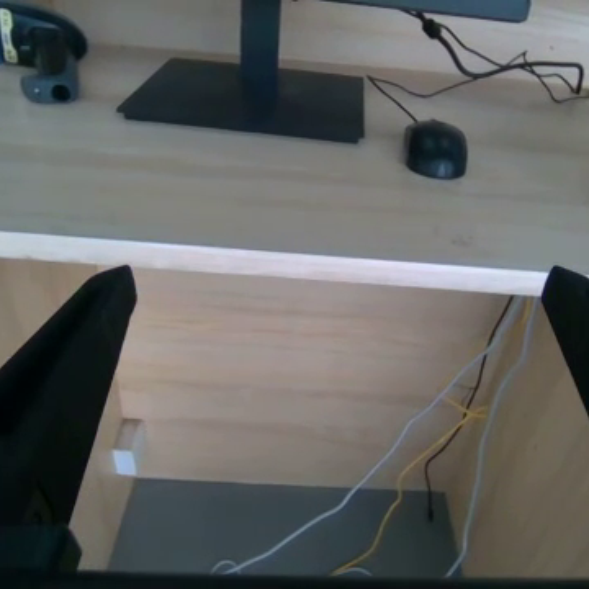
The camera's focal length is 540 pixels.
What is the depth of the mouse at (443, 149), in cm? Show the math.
Real size: about 5.1 cm
Edges: (404, 149), (467, 149)
Size in pixels = 467 - 404 = 63 px
Distance from the camera = focal length * real size / size in pixels = 540 * 5.1 / 63 = 43.7 cm
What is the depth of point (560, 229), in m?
0.39
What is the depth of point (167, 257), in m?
0.33
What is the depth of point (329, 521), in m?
1.17
